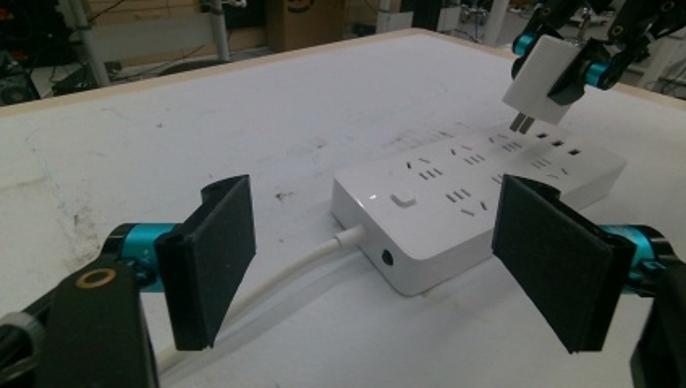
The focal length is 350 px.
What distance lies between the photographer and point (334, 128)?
0.337 meters

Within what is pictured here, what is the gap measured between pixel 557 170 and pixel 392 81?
0.252m

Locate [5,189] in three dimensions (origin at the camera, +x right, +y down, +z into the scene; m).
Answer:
(-0.230, -0.003, 0.238)

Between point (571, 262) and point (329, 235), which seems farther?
point (329, 235)

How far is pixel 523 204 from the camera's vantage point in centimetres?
9.5

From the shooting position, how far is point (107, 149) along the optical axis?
0.933 ft

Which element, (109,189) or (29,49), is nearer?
(109,189)

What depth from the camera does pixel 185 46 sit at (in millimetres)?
1690

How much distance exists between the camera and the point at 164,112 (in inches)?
13.43

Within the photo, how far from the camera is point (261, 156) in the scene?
290 mm

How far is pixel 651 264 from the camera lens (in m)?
0.071

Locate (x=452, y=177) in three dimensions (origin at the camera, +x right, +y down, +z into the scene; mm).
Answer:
(71, -11, 231)

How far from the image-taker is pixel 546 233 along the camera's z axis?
85 mm

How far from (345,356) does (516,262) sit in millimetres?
98

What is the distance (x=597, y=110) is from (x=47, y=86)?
2448 mm

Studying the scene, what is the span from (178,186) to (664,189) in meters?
0.388

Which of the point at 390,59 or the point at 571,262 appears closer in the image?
the point at 571,262

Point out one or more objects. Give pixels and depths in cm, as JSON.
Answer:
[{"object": "strip", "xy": [476, 201], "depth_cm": 21.3}, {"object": "charger", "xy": [544, 73], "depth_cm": 23.1}]
